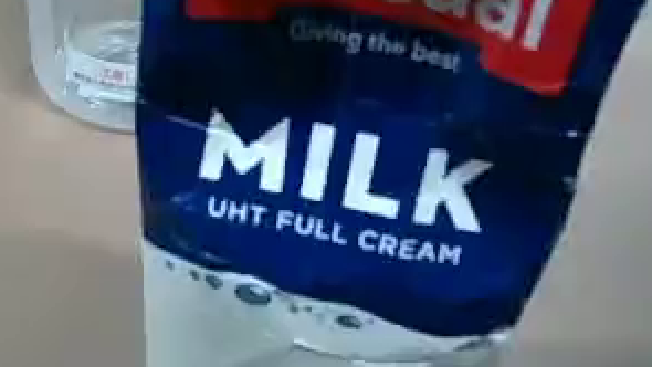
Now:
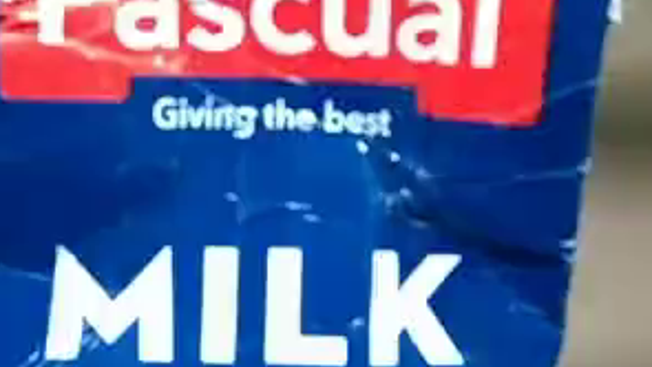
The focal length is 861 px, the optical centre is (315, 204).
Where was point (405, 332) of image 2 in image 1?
moved
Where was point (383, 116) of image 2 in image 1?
moved
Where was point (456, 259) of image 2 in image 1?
moved
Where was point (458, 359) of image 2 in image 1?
moved
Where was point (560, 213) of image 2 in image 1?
moved
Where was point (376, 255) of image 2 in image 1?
moved
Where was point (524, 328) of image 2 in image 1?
moved
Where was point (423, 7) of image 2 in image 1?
moved
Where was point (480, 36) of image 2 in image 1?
moved
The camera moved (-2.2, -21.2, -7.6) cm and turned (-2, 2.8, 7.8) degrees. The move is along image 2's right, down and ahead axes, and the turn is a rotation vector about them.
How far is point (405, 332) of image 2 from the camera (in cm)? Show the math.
Same point in image 1: it moved, so can't triangulate
Depth: about 8.1 cm
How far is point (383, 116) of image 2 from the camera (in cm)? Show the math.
Same point in image 1: it moved, so can't triangulate
Depth: about 7.5 cm
